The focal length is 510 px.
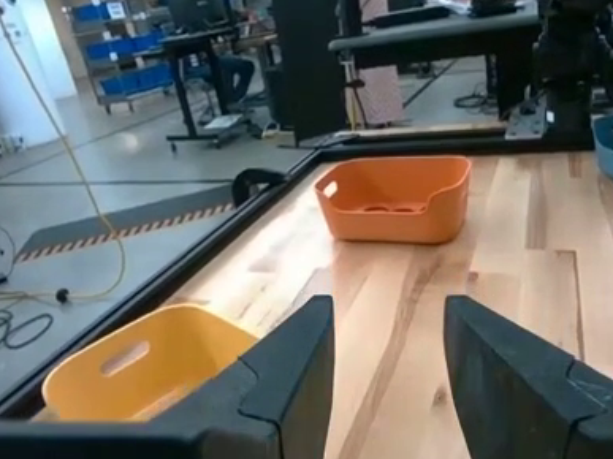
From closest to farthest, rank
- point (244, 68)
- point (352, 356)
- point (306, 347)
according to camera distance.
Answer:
point (306, 347)
point (352, 356)
point (244, 68)

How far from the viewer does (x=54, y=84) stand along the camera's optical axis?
5.745 metres

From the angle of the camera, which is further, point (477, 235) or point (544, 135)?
point (544, 135)

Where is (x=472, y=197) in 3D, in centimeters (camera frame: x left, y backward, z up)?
(-19.3, -58.1, 3.7)

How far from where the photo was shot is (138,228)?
3.262 metres

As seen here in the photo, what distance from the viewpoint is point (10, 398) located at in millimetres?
372

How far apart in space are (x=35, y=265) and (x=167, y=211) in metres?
0.832

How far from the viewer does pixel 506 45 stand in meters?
0.950

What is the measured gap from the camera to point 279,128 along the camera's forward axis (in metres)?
4.946

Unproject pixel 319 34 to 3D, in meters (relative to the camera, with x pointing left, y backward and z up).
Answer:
(-0.092, -3.585, 1.371)

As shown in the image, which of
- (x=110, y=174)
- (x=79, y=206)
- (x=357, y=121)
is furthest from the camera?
(x=110, y=174)

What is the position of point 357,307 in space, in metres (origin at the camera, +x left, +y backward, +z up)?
(-0.042, -0.422, -0.065)

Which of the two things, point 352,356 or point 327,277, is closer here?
point 352,356

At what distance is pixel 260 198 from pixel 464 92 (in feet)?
13.607

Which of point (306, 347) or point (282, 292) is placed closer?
point (306, 347)

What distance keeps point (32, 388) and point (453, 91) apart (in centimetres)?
456.3

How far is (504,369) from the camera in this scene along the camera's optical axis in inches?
2.86

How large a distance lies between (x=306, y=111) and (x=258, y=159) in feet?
1.927

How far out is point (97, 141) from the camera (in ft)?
18.648

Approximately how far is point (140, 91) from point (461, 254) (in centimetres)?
584.1

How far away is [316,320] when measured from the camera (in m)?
0.091

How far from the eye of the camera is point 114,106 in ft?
20.318

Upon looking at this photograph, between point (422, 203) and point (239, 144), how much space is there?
4323 mm
